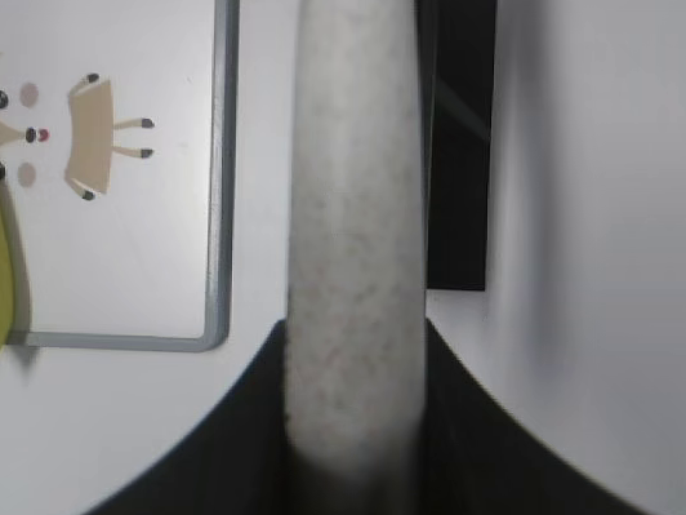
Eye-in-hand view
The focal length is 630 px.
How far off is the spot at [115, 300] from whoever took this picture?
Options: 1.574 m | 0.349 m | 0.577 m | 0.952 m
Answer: 0.349 m
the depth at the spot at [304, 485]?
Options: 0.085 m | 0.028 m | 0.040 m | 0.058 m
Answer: 0.085 m
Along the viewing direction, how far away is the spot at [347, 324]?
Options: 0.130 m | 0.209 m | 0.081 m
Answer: 0.081 m
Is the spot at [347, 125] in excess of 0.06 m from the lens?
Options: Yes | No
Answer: Yes
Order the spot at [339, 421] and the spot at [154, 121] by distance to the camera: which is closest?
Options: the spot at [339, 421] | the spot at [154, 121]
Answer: the spot at [339, 421]
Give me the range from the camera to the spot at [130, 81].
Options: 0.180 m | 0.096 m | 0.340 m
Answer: 0.340 m
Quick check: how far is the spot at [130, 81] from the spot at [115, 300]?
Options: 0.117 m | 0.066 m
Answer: 0.117 m
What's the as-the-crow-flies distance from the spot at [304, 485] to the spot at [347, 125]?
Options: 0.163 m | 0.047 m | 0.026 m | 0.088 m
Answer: 0.047 m
